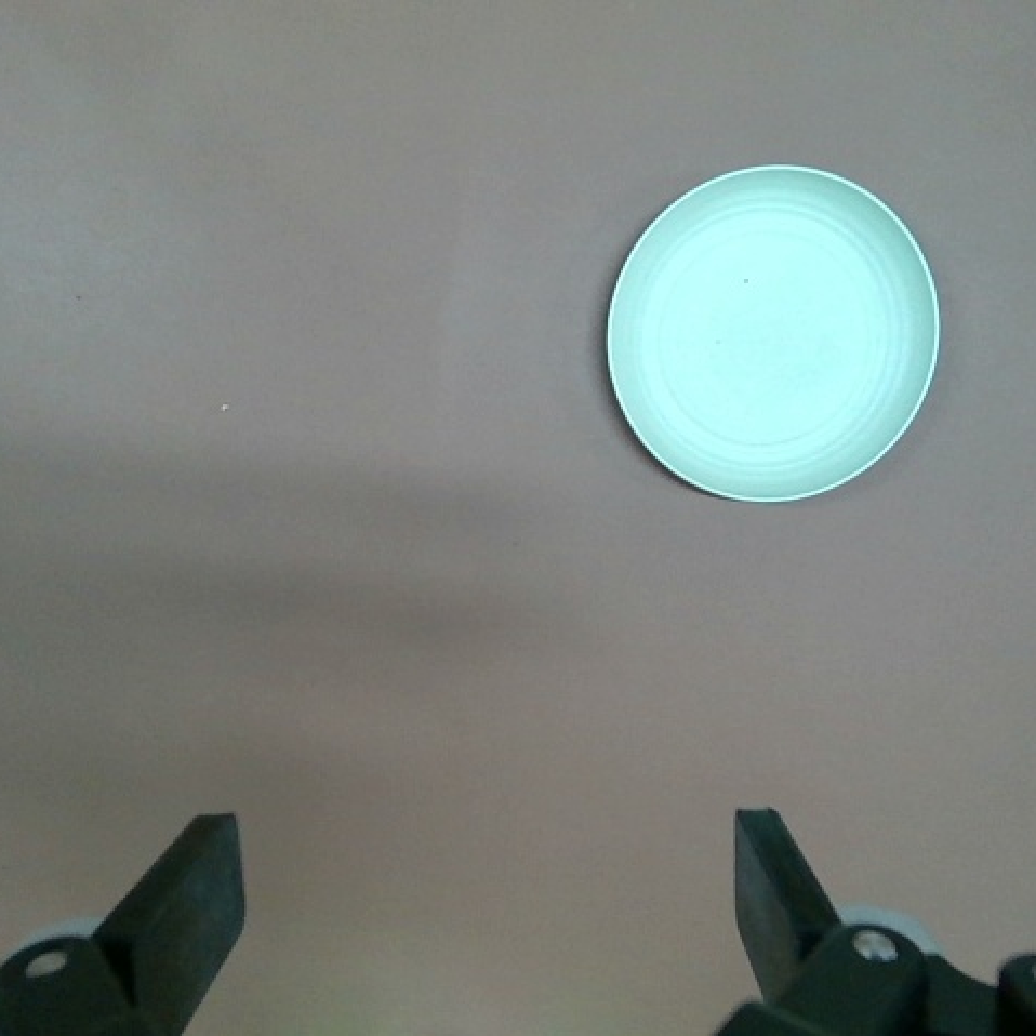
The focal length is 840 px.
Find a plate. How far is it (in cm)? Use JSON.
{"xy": [771, 334], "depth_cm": 58.3}
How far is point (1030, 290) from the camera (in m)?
0.574
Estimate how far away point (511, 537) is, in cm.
61.6
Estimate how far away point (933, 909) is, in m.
0.646
